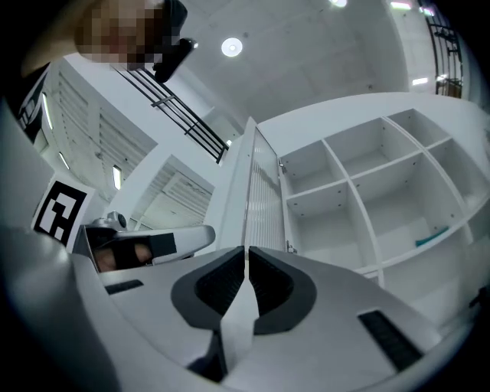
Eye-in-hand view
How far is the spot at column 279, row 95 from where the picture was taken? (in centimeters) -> Roughly 334 cm.
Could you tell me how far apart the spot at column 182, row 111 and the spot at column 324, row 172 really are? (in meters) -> Roughly 2.70 m.
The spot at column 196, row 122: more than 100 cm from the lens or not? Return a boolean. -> True
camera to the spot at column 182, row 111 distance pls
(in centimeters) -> Roughly 194 cm.
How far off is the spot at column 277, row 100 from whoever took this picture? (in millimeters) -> Roughly 3506 mm.
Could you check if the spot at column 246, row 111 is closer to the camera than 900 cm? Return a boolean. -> True
